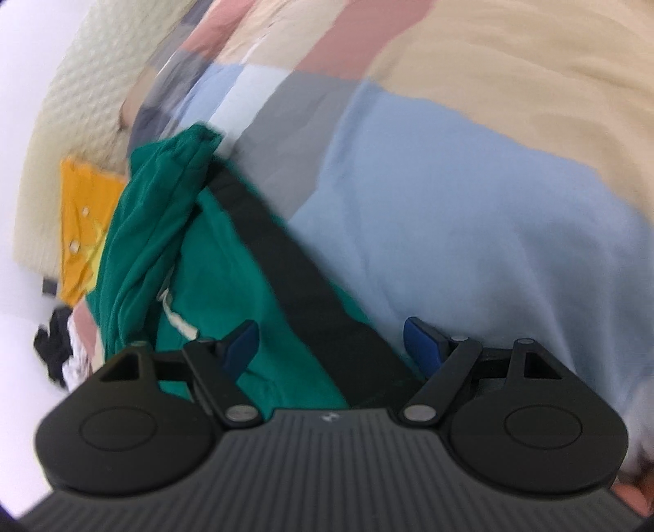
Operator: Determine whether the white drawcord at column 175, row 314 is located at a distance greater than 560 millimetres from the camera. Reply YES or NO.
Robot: NO
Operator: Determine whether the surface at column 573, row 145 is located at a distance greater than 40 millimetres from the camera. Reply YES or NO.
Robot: YES
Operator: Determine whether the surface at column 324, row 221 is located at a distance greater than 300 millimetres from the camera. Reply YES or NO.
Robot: NO
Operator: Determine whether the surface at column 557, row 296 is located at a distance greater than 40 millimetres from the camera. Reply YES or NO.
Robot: YES
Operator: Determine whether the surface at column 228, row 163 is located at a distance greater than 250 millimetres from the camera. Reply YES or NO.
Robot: YES
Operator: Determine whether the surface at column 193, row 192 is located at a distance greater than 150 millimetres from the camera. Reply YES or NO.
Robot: YES
